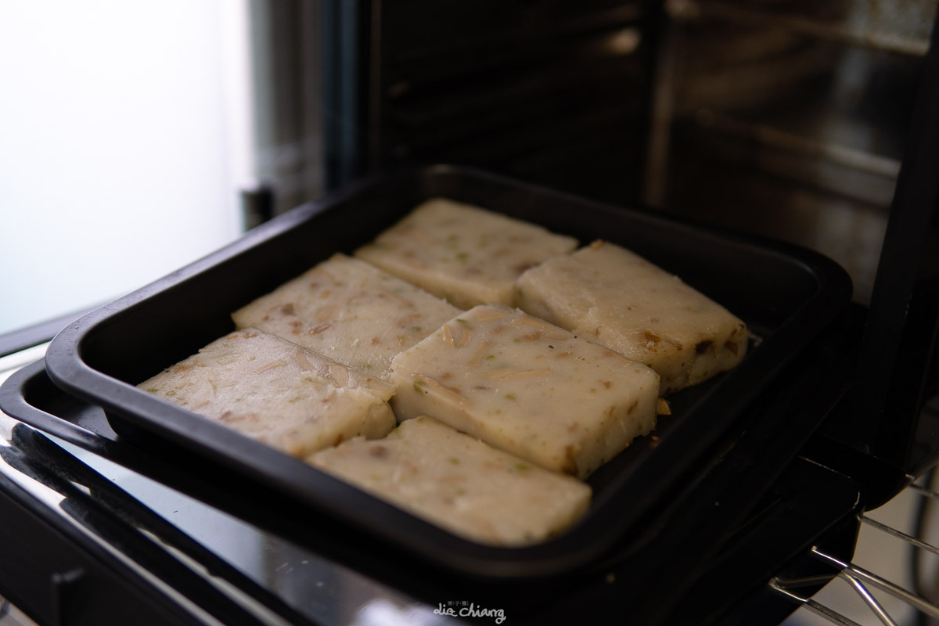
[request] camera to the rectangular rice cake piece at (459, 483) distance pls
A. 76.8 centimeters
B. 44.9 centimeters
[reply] B
